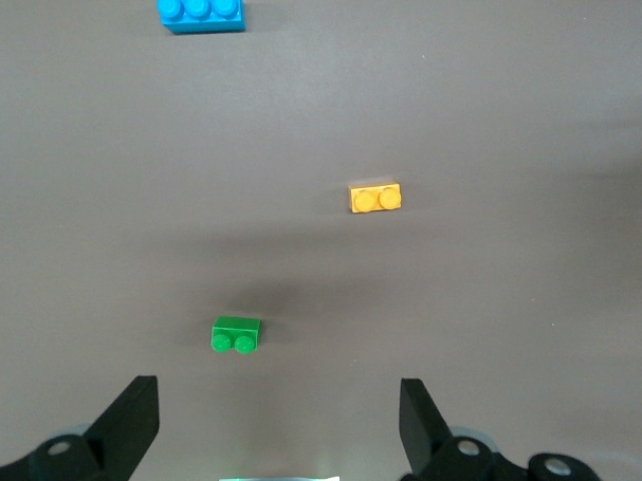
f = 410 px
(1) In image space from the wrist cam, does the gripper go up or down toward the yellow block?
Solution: Up.
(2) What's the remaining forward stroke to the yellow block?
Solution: About 36.4cm.
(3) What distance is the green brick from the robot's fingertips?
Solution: About 42.1cm.
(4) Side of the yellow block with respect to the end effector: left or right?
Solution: Right.
